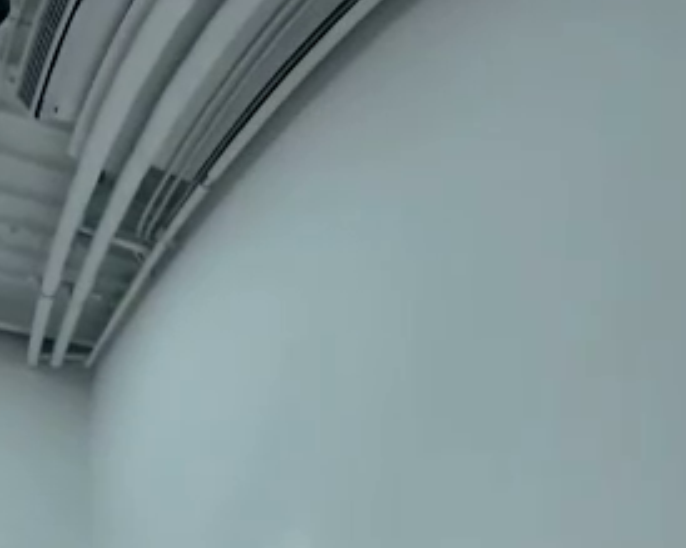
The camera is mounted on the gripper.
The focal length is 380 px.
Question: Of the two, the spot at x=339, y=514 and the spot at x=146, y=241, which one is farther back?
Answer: The spot at x=146, y=241

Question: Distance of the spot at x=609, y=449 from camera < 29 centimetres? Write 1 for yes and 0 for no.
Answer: 0

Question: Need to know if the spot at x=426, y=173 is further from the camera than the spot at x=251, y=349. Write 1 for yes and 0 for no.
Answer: 0

